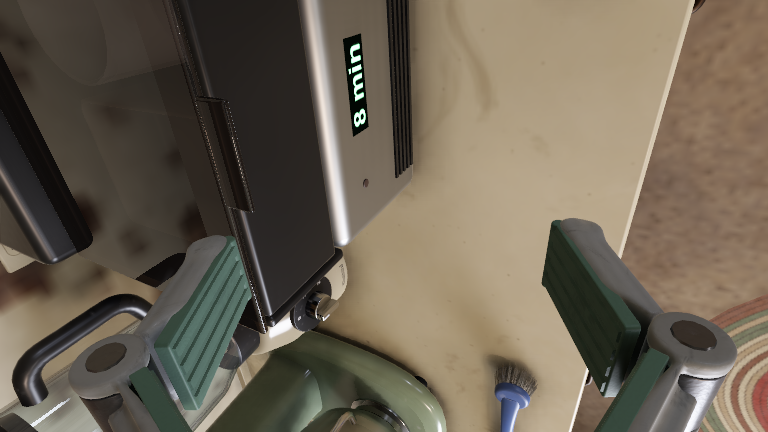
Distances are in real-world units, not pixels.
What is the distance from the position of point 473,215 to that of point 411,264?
0.12 meters

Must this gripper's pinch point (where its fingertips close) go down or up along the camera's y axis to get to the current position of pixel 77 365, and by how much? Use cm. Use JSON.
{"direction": "down", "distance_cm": 1.8}

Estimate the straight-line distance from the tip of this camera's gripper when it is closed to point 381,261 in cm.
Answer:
42.0

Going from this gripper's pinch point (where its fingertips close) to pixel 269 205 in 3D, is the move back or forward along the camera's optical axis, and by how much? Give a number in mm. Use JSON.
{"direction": "forward", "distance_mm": 121}

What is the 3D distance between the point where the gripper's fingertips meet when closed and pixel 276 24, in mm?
165

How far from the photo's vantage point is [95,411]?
8.8cm

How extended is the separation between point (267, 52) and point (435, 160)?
9.53 inches

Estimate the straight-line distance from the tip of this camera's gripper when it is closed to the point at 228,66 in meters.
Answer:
0.14

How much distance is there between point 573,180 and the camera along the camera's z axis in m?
0.38

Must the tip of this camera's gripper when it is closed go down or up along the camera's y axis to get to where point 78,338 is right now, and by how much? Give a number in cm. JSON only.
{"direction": "down", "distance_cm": 8.8}

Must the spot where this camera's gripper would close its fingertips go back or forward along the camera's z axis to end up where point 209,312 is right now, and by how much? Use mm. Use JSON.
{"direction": "back", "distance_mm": 23}

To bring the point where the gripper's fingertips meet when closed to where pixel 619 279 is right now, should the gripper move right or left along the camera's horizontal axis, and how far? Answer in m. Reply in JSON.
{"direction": "right", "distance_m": 0.054}

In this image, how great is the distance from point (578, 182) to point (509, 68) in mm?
119

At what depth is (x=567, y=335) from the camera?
468 mm

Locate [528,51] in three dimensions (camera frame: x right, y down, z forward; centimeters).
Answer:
(11.9, -13.5, 34.8)

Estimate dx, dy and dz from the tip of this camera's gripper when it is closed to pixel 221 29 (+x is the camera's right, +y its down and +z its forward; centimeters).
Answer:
(-8.0, -10.2, 6.6)

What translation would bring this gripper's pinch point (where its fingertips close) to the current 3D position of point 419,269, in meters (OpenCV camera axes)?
(0.041, 0.053, 0.391)

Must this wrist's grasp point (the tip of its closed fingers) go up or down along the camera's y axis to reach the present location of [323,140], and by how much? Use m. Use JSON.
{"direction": "up", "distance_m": 0.068}

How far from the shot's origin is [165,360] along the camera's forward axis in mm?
96

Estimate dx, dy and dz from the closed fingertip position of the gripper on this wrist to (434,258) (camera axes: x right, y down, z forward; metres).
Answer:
(0.058, 0.037, 0.371)
